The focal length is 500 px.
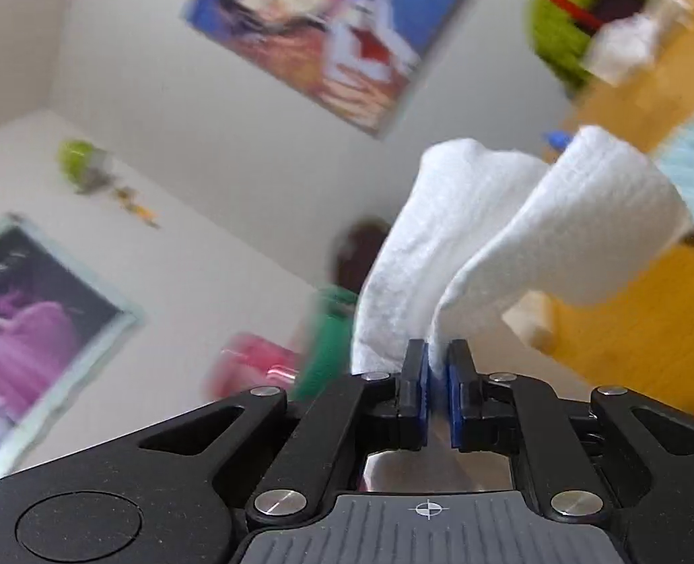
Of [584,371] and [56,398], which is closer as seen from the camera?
[584,371]

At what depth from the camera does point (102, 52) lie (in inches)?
75.02

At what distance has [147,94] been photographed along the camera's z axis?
1938mm

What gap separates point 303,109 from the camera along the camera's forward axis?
1.757m

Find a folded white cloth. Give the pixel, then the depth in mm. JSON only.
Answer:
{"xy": [511, 236], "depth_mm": 124}

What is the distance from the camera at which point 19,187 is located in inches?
69.40

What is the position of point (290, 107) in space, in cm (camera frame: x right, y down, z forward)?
(-22.3, -63.4, 177.0)

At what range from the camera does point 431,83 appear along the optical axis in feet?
5.122

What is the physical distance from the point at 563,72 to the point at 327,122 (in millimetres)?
848

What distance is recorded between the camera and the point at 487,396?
0.317ft

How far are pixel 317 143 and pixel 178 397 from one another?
40.32 inches

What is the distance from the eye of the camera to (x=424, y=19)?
4.782 ft

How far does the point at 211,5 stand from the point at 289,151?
660 mm

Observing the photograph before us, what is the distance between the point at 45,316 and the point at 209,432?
1750mm

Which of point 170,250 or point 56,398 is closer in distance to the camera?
point 56,398

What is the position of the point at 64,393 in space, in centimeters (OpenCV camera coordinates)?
(-89.7, 35.4, 136.7)

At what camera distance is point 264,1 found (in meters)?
1.588

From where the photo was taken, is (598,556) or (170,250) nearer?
(598,556)
